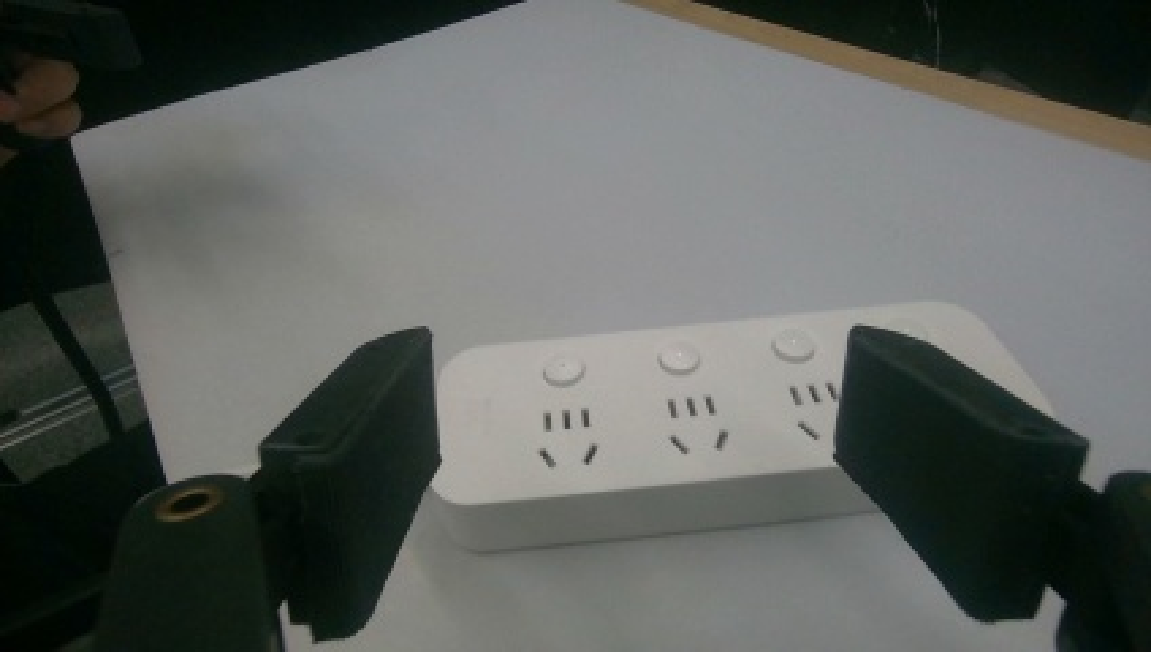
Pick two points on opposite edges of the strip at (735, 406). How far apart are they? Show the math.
True size ~ 7.4 cm
Opposite edges: (727, 321), (748, 524)
Apparent size = sqrt((748 - 727)**2 + (524 - 321)**2) = 204 px
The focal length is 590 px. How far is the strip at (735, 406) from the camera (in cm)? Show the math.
Distance = focal length * true size / apparent size = 590 * 7.4 / 204 = 21.4 cm
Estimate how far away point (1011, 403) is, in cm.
7.4
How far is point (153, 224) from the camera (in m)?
0.37
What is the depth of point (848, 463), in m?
0.10
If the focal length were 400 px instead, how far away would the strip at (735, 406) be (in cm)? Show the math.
Distance = focal length * true size / apparent size = 400 * 7.4 / 204 = 14.5 cm
